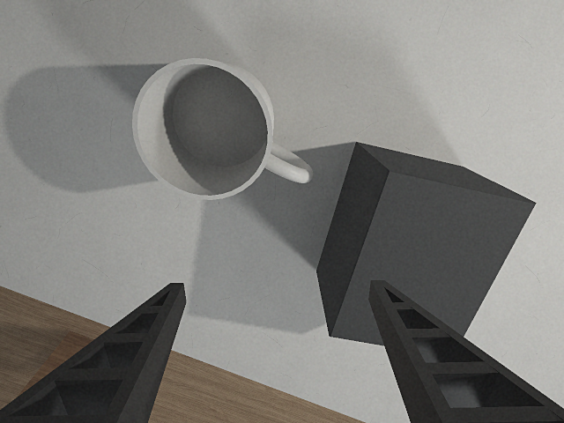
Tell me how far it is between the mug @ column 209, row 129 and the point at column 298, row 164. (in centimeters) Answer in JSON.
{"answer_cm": 7.8}
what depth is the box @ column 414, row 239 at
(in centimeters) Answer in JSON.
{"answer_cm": 21.4}
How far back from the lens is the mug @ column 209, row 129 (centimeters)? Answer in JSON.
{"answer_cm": 27.1}
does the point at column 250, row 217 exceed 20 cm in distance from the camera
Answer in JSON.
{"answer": true}
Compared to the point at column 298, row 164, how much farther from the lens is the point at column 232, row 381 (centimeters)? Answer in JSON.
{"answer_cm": 125.2}
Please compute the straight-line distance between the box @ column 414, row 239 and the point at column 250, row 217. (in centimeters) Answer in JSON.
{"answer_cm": 14.4}
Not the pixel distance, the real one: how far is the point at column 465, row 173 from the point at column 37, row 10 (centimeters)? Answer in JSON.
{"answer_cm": 33.3}
